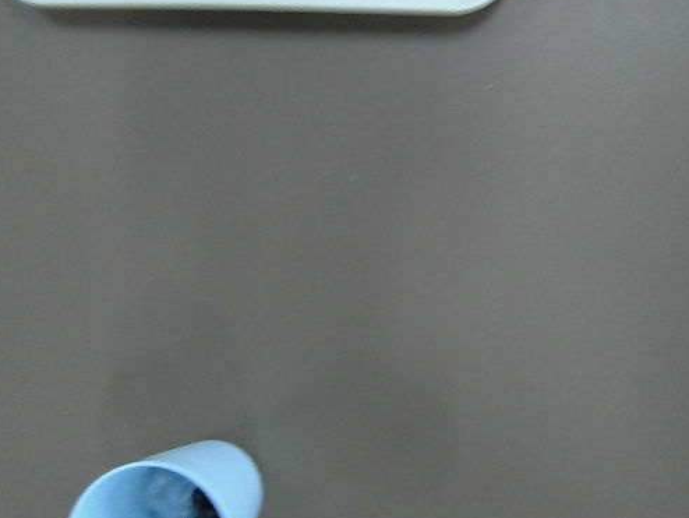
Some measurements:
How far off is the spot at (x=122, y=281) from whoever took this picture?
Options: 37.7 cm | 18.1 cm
37.7 cm

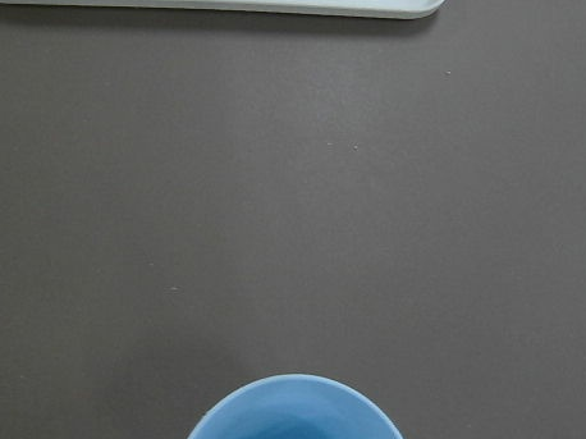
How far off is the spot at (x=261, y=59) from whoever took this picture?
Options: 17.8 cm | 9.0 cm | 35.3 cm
35.3 cm

